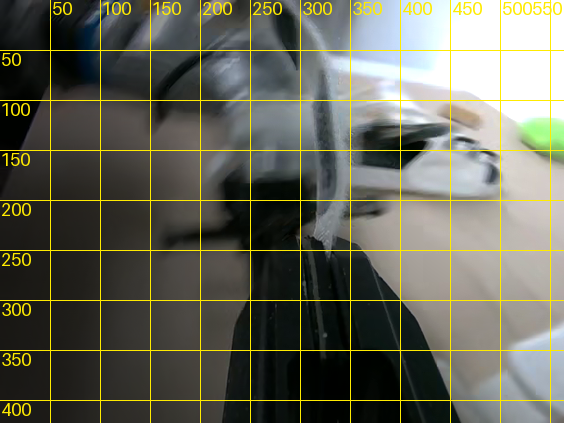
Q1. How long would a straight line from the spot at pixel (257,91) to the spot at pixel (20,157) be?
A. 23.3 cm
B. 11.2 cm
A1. A.

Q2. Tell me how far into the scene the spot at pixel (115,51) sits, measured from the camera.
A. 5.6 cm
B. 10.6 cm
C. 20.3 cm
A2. C.

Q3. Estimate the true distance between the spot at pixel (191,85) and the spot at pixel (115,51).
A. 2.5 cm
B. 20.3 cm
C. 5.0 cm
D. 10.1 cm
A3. C.

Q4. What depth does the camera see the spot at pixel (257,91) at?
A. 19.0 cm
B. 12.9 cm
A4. A.

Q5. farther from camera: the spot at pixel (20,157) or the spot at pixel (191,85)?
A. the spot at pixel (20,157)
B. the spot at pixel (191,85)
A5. A.

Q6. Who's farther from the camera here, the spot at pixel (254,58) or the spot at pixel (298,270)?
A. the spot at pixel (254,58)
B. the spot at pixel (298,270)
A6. A.

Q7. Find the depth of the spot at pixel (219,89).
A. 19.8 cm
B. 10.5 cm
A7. A.

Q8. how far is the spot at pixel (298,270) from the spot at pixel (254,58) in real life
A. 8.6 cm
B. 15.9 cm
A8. B.

